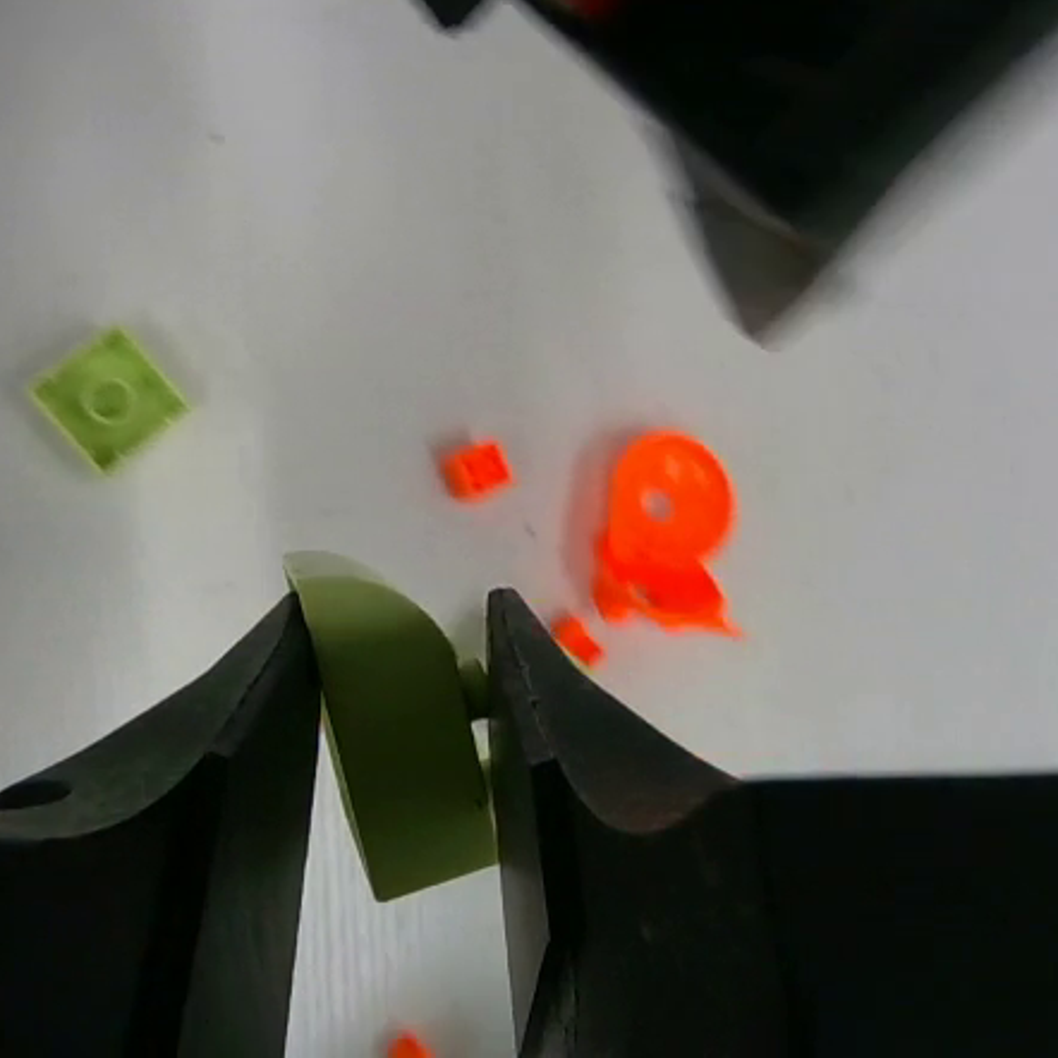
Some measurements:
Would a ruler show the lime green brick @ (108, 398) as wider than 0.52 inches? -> Yes.
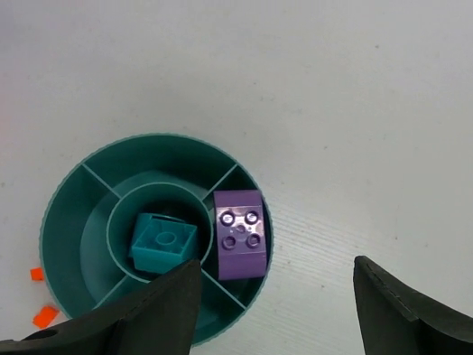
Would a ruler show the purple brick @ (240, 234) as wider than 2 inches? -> No.
